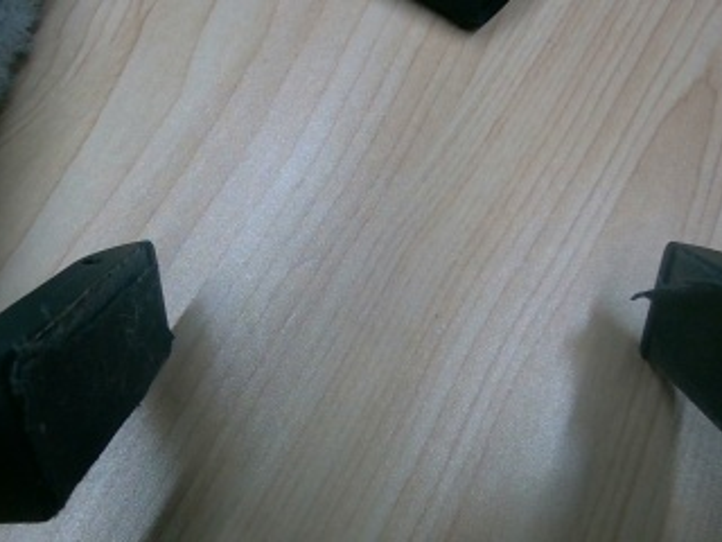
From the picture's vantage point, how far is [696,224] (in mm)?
105

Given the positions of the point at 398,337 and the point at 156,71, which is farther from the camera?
the point at 156,71

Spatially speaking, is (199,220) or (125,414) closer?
(125,414)

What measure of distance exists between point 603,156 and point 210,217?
0.090 metres

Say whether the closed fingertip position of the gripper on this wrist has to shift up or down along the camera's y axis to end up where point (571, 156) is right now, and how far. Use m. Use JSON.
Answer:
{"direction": "up", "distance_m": 0.028}

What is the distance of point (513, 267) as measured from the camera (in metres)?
0.102

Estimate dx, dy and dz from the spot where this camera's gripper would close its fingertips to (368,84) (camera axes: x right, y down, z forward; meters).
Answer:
(-0.010, -0.048, 0.009)

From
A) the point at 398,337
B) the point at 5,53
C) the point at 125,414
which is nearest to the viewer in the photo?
the point at 125,414

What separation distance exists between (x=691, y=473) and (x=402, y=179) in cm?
7.9

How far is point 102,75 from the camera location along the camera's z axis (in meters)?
0.122

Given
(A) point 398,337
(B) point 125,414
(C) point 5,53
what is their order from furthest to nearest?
(C) point 5,53, (A) point 398,337, (B) point 125,414

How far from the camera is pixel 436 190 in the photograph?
109 mm

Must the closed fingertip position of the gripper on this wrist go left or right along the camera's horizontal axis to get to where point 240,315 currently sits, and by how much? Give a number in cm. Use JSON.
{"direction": "left", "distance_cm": 3.6}

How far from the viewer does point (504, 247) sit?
10.3cm

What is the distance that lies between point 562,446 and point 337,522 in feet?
0.140

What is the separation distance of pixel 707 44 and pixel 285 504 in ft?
0.491

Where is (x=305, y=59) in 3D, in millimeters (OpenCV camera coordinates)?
(-14, -53, 124)

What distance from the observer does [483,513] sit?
0.084 metres

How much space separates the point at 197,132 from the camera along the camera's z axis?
0.116 metres

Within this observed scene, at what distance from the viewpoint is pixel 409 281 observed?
0.330 ft

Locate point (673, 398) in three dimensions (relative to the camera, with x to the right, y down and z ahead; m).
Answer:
(0.059, 0.024, 0.091)

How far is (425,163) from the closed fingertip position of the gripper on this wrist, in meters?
0.027

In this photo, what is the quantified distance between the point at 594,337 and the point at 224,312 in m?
0.074

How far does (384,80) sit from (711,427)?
0.334ft

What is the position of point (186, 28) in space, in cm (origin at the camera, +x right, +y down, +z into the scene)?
(-4.6, -6.4, 12.8)

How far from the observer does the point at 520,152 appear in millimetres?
113

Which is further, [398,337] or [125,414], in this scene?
[398,337]
